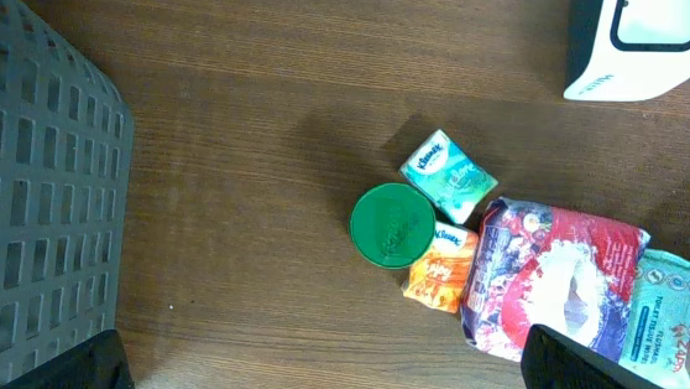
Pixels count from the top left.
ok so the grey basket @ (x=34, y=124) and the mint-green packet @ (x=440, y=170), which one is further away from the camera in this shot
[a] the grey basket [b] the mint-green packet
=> b
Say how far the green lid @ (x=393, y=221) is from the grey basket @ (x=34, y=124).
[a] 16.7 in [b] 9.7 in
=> b
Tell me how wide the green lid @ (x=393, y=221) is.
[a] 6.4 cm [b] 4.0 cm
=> a
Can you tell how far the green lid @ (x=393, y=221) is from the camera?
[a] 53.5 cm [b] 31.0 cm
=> b
